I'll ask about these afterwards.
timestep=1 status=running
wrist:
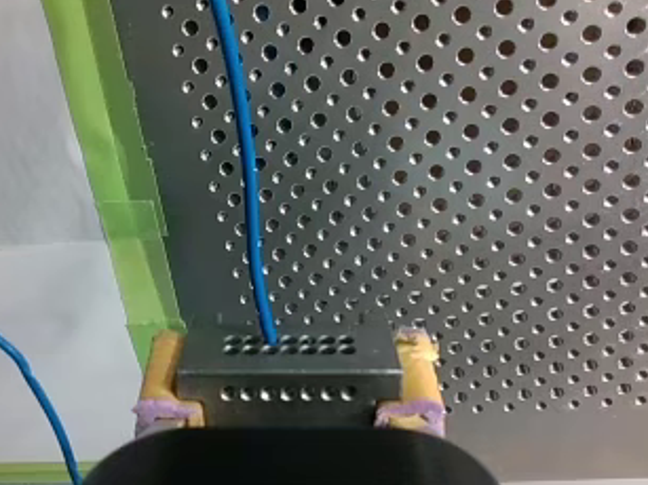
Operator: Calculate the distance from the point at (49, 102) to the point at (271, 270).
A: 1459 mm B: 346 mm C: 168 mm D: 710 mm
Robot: C
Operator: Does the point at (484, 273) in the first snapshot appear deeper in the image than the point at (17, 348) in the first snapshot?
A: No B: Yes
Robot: A
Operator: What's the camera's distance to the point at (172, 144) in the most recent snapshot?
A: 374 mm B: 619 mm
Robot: A
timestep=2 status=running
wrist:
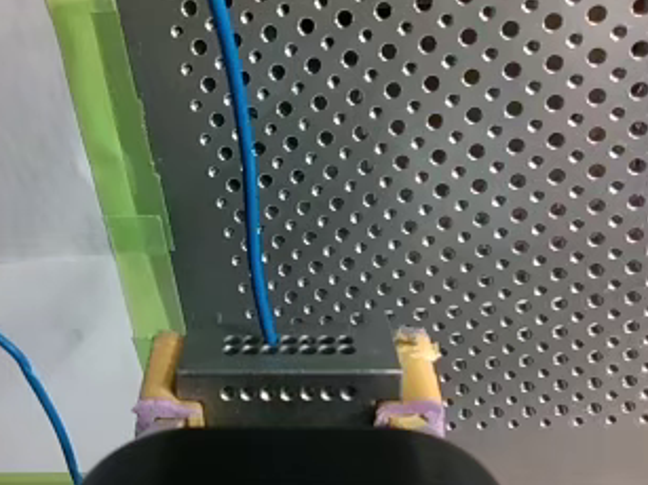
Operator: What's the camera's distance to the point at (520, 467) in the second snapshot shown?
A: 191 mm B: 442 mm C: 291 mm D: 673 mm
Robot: B
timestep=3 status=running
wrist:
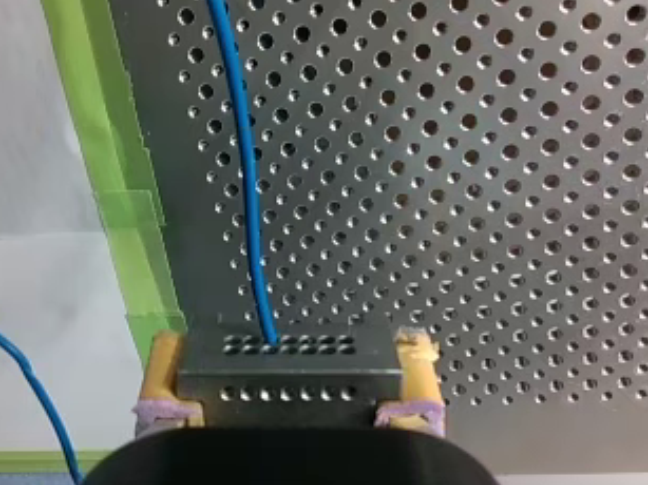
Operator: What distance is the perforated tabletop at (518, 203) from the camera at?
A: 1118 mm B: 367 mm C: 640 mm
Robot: B
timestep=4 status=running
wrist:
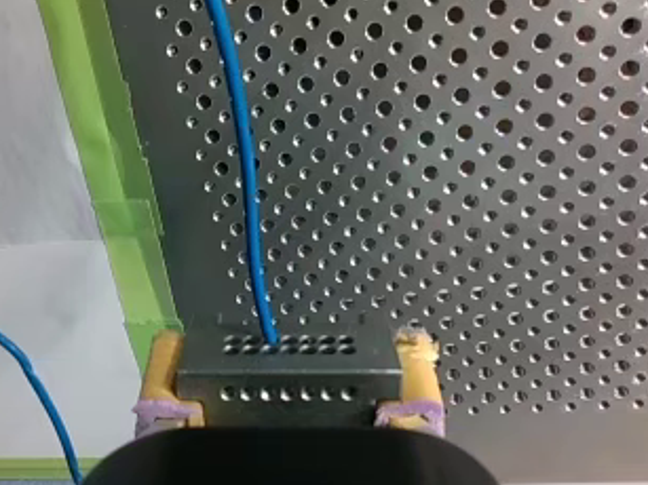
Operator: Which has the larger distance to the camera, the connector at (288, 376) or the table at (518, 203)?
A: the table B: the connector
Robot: A
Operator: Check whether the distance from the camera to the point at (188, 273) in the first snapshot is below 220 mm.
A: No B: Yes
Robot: A
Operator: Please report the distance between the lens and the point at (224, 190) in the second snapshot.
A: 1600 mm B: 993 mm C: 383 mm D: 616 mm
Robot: C
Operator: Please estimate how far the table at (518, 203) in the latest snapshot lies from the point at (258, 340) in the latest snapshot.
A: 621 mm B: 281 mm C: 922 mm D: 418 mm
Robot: B
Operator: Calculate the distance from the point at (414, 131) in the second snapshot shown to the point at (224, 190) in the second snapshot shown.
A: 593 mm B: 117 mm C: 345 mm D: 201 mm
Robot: B
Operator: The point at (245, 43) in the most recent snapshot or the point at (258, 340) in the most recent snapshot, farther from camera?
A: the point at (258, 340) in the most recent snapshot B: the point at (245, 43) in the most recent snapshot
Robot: B
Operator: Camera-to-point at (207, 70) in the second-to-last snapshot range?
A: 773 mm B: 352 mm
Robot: B
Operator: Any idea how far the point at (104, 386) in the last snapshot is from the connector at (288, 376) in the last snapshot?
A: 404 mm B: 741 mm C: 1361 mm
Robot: A
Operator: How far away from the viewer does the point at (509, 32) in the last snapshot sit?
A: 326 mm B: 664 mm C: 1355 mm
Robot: A
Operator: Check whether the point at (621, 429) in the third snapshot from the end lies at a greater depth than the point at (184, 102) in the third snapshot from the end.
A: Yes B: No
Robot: A
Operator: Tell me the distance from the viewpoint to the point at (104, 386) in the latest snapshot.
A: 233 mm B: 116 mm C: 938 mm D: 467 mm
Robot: D
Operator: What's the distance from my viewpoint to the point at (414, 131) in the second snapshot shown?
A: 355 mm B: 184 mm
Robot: A
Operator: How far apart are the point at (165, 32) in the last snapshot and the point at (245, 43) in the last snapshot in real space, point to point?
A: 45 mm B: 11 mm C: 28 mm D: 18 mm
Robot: A
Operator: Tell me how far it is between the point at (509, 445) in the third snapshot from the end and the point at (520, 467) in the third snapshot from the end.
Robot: 19 mm
